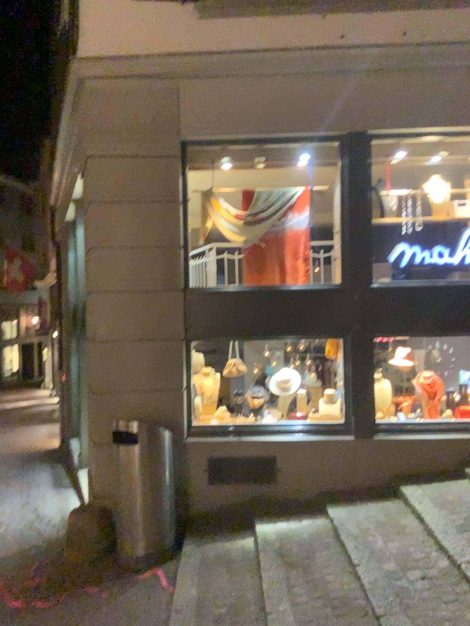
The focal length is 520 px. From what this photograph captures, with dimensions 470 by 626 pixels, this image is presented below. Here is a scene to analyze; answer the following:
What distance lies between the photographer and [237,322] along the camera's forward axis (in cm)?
494

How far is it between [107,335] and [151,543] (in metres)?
1.84

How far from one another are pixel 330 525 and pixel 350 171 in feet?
10.4

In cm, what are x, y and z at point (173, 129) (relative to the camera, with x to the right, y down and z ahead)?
(-56, -164, 483)

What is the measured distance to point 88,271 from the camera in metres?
4.81

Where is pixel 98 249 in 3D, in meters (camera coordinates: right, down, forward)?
(-1.26, -0.53, 4.81)

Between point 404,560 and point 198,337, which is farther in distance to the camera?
point 198,337

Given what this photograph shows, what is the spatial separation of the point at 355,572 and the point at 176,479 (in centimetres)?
193

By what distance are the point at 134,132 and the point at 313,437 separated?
10.8 feet

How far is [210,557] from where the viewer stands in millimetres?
4117

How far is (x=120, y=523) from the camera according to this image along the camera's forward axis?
4344mm

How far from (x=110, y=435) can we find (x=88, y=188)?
7.34ft

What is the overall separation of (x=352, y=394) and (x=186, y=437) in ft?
5.29

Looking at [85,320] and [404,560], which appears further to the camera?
[85,320]

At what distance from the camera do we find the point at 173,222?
484 centimetres

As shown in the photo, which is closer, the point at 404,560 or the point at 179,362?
the point at 404,560

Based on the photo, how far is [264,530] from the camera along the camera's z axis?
4316 millimetres

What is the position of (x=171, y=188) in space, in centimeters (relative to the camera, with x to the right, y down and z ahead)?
(-58, -110, 483)

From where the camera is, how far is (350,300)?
16.1ft

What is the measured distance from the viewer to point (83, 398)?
486 cm

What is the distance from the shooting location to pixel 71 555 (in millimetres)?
4387
